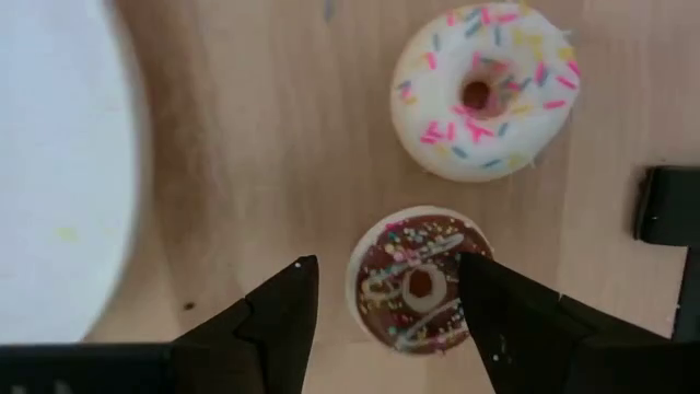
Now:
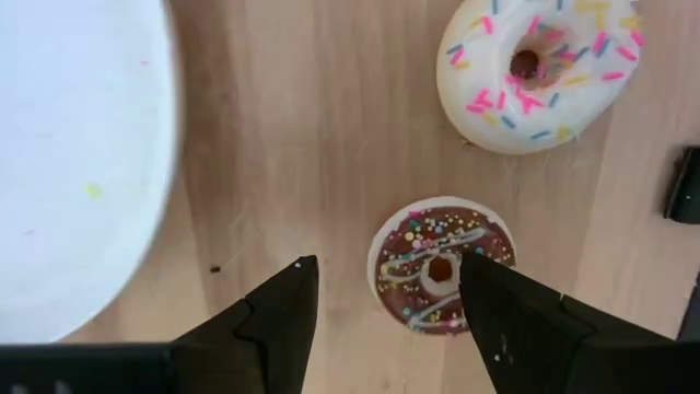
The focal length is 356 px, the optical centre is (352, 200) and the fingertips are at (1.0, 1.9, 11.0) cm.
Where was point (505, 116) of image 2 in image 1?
[457, 146]
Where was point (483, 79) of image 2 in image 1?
[432, 112]
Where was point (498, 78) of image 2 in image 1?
[446, 110]
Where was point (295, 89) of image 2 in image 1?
[260, 128]
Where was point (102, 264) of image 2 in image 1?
[72, 306]
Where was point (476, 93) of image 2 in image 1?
[426, 126]
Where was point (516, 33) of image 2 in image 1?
[460, 67]
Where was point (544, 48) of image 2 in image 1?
[491, 80]
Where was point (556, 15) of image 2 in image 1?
[495, 49]
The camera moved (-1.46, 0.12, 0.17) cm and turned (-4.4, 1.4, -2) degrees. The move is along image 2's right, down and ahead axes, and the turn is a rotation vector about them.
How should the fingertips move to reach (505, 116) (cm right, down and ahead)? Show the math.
In image 1: (457, 146)
Lens distortion: small
Without the rotation = (457, 146) rotated by (4.4, -1.4, 2) degrees = (451, 122)
Disparity in x = 451 - 505 = -54 px
Pixels from centre = 451 - 352 = 99 px
Depth = (focal length * move right - pixels from centre * move ahead) / disparity = (356 * (-1.46) - 99 * 0.17) / (-54) = (-519.76 - 16.83) / (-54) = -536.59 / (-54) = 9.9 cm
Right of the camera = (x - centre x) * depth / focal length = (505 - 352) * 9.9 / 356 = 4.3 cm
Down from the camera = (y - centre y) * depth / focal length = (116 - 200) * 9.9 / 356 = -2.3 cm
Offset = (right, down, depth) - fingertips = (4.3, -2.3, 9.9) - (1.0, 1.9, 11.0) = (3.3, -4.2, -1.1) cm
Would the fingertips close on that exact spot? no
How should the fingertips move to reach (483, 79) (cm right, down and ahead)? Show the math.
In image 1: (432, 112)
Lens distortion: small
Without the rotation = (432, 112) rotated by (4.4, -1.4, 2) degrees = (428, 86)
Disparity in x = 428 - 483 = -55 px
Pixels from centre = 428 - 352 = 76 px
Depth = (focal length * move right - pixels from centre * move ahead) / disparity = (356 * (-1.46) - 76 * 0.17) / (-55) = (-519.76 - 12.92) / (-55) = -532.68 / (-55) = 9.7 cm
Right of the camera = (x - centre x) * depth / focal length = (483 - 352) * 9.7 / 356 = 3.6 cm
Down from the camera = (y - centre y) * depth / focal length = (79 - 200) * 9.7 / 356 = -3.3 cm
Offset = (right, down, depth) - fingertips = (3.6, -3.3, 9.7) - (1.0, 1.9, 11.0) = (2.6, -5.2, -1.3) cm
Would the fingertips close on that exact spot? no
